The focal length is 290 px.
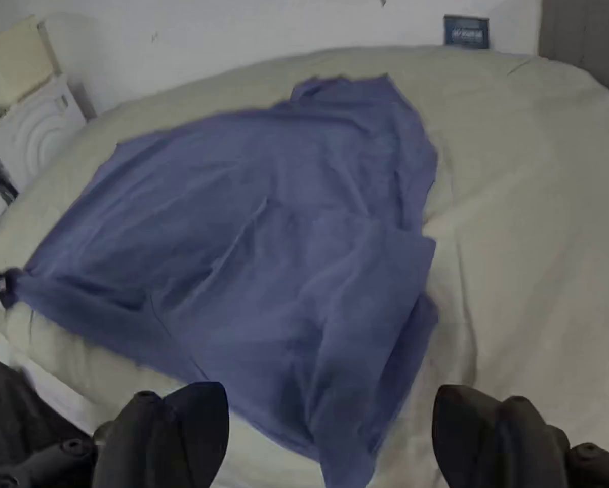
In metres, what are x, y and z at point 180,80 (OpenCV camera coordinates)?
(-0.591, -0.759, 1.140)

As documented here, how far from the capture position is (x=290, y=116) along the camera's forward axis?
40.2cm

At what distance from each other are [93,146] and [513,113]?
1.074m

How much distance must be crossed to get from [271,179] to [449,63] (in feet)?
1.944

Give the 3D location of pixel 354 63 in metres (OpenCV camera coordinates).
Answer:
(0.122, -0.481, 0.664)

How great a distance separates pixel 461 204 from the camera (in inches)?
9.57

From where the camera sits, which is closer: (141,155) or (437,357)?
(437,357)

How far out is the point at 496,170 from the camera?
0.263m

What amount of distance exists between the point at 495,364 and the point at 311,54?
1.047 metres

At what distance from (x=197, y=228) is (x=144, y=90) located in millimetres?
1357

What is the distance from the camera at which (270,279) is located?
0.792 ft

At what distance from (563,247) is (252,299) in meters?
0.279

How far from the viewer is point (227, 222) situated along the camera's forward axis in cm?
30.9

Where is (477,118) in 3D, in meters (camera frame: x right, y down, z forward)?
(0.244, -0.186, 0.341)

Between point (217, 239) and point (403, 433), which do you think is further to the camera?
point (217, 239)

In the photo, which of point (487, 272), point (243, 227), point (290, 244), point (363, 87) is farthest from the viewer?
point (363, 87)

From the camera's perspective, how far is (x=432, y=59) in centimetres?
61.1

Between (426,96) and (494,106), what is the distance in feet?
0.380

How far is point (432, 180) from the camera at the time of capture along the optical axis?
0.888 feet

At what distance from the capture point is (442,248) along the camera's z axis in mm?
218

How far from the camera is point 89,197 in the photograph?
0.428 m

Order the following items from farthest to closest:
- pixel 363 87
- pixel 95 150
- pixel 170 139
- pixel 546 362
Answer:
pixel 95 150
pixel 170 139
pixel 363 87
pixel 546 362

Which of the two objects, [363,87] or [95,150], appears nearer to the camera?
[363,87]
